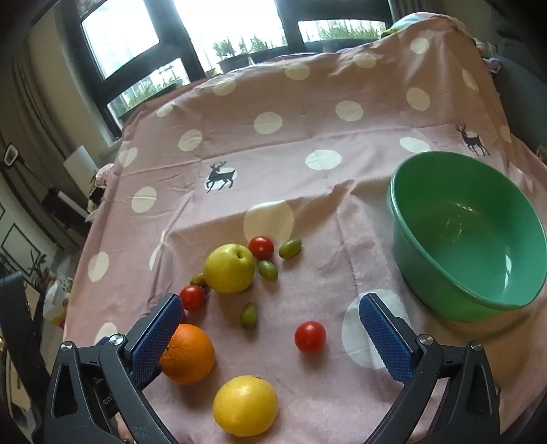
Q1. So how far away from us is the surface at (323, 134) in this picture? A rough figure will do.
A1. 16 inches.

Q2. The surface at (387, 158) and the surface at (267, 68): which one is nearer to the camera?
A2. The surface at (387, 158).

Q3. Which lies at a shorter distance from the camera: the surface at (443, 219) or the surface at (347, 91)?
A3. The surface at (443, 219).

